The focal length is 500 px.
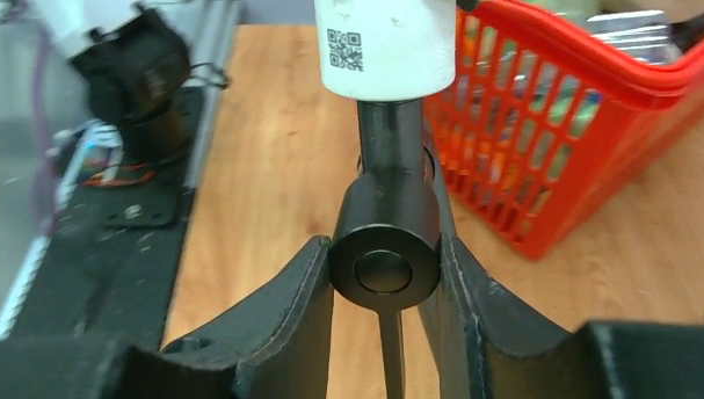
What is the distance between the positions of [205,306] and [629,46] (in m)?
0.38

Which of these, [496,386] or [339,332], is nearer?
[496,386]

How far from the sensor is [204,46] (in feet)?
2.14

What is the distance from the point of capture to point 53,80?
0.60m

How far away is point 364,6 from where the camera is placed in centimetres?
11.5

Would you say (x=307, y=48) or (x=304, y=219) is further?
(x=307, y=48)

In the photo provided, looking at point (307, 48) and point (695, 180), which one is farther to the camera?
point (307, 48)

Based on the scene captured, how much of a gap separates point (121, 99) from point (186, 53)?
6.8 centimetres

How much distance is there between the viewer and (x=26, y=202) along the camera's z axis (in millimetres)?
486

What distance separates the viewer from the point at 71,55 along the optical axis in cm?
40.4

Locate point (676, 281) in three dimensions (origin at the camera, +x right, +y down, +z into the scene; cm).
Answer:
(29.5, 7.4, 43.0)

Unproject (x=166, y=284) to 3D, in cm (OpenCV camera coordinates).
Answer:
(-15.6, 7.2, 43.2)

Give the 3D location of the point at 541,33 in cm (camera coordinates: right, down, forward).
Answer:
(10.6, -9.3, 27.0)

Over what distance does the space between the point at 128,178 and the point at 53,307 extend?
137 millimetres

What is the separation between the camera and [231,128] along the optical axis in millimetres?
557

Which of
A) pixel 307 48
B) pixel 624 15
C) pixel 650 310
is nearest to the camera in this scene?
pixel 624 15

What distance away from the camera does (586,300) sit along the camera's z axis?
1.376 feet

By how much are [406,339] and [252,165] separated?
0.789ft

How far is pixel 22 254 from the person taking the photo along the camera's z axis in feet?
1.47

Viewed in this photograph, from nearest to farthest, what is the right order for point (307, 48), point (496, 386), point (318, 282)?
point (496, 386)
point (318, 282)
point (307, 48)

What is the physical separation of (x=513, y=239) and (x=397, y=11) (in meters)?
0.36

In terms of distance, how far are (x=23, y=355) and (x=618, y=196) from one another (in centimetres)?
54.6

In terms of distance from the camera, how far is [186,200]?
489 mm
